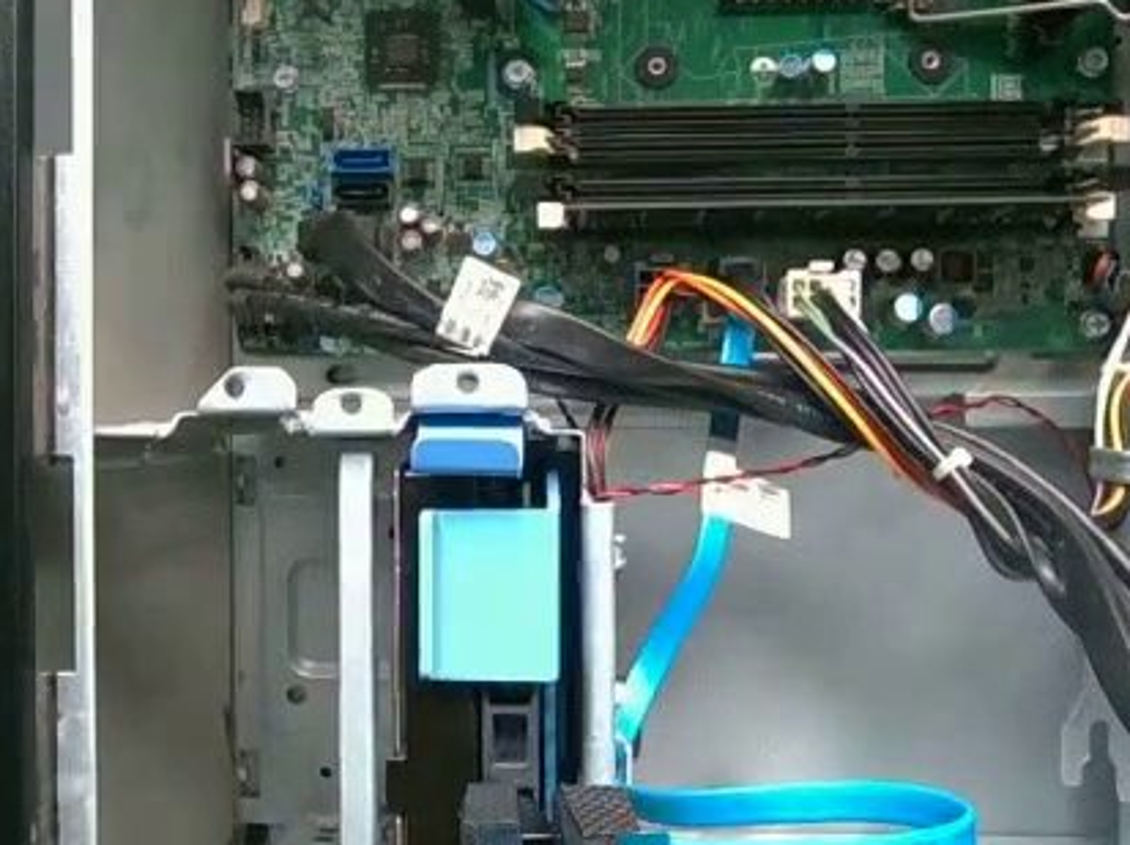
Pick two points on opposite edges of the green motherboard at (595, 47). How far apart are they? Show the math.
Real span ≈ 24.1 cm
Endpoints: (236, 42), (1111, 55)
Apparent span = √((1111 − 236)² + (55 − 42)²) = 875 px
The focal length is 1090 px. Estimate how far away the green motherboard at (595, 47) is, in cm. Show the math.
Depth = focal length × real span / apparent span = 1090 × 24.1 / 875 = 30.0 cm
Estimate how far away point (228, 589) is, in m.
0.317
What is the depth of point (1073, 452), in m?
0.297
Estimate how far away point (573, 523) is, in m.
0.177
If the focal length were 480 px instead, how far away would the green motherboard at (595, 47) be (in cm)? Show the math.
Depth = focal length × real span / apparent span = 480 × 24.1 / 875 = 13.2 cm
